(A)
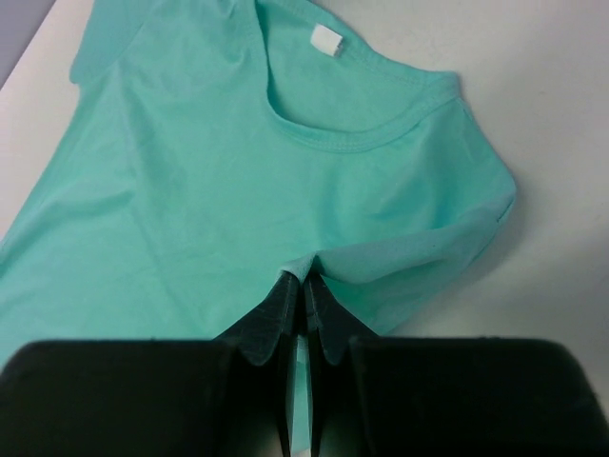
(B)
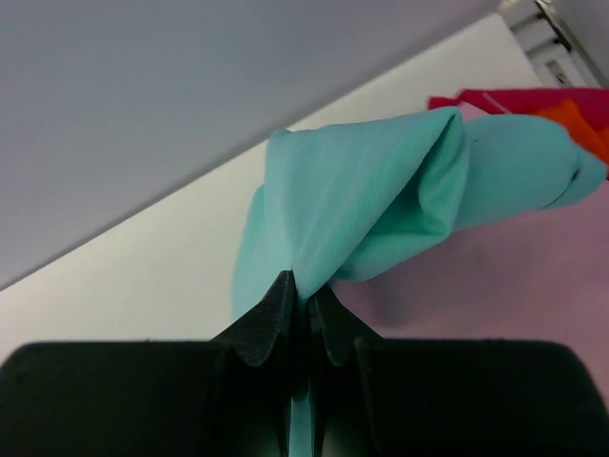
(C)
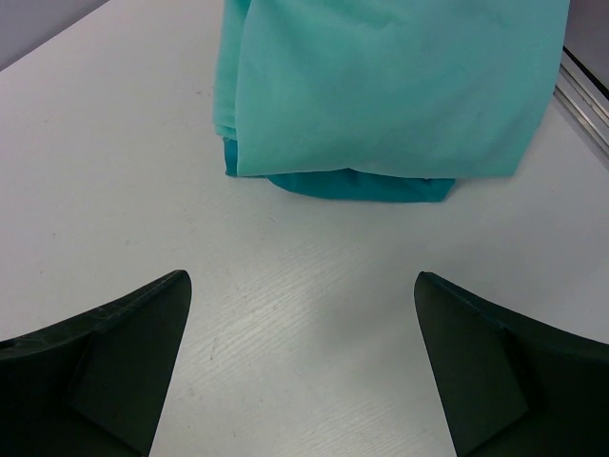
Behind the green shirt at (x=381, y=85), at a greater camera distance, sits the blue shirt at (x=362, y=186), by 7.5 cm.
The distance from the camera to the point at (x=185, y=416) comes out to 33.5 cm.
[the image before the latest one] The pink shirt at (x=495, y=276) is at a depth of 30.9 cm.
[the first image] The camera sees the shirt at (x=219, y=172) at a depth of 31.7 cm.
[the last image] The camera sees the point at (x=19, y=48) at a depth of 42.7 cm.
